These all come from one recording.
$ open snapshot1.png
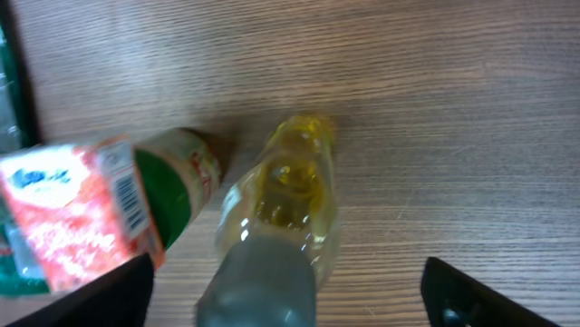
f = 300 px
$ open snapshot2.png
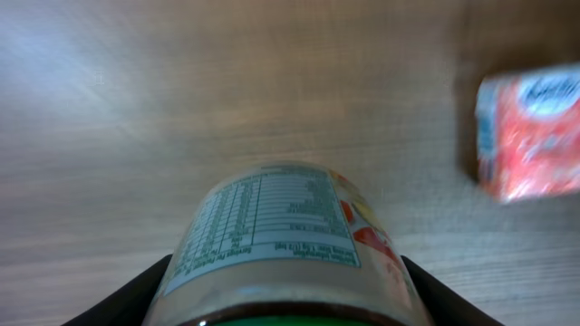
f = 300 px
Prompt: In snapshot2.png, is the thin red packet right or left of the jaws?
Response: right

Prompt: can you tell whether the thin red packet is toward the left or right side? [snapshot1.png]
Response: left

